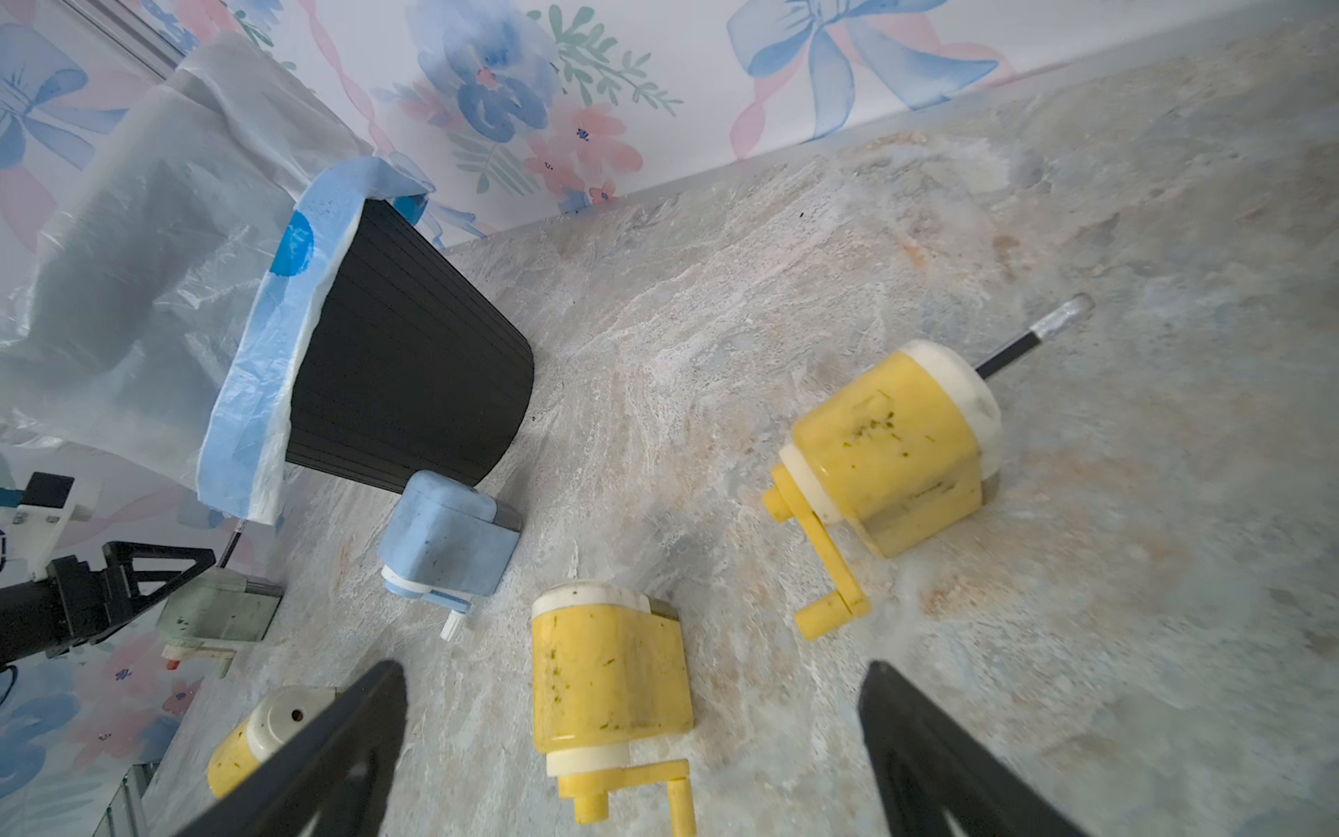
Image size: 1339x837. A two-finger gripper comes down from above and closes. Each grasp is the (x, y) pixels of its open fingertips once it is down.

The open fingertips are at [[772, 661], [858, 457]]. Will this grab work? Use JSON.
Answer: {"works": false, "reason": "finger_hits_object"}

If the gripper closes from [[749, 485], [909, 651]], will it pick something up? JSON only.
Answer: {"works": true}

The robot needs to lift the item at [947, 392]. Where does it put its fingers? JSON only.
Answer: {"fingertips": [[781, 415], [962, 547]]}

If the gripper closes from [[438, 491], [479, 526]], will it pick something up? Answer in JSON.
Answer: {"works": false, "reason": "blocked"}

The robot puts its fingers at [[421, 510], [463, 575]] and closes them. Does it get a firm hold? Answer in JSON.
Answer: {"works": false, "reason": "blocked"}

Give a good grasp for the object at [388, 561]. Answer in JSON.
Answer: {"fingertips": [[408, 603], [477, 483]]}

